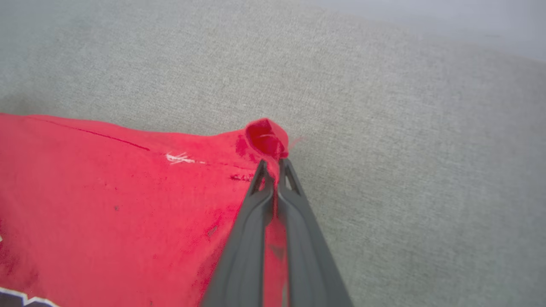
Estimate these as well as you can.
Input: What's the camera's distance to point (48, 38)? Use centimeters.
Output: 25.0 cm
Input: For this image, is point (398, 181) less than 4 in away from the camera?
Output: no
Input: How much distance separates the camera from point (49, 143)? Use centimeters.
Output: 17.2 cm
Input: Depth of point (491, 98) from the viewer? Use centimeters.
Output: 17.9 cm
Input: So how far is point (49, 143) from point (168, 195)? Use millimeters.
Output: 127 mm
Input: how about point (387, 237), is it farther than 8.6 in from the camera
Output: no
